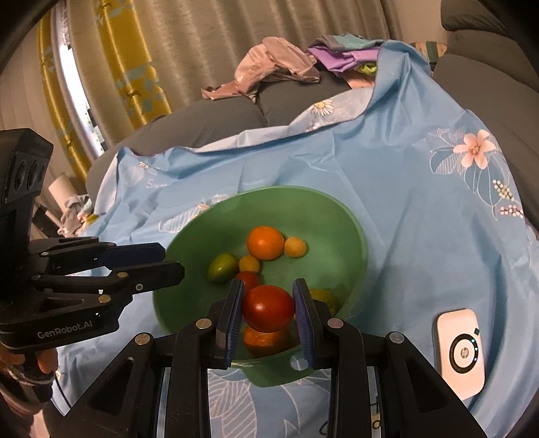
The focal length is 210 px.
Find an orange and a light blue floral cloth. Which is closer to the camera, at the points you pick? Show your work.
Orange: at (264, 241), depth ≈ 25.1 cm
Light blue floral cloth: at (423, 175), depth ≈ 31.9 cm
Compare the depths: 25.1 < 31.9
Closer: orange
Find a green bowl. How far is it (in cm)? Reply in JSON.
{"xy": [334, 263], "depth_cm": 22.5}
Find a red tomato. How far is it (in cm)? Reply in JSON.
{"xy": [268, 308], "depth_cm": 10.3}
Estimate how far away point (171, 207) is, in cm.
45.4
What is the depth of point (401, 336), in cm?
6.3
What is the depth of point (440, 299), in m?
0.16
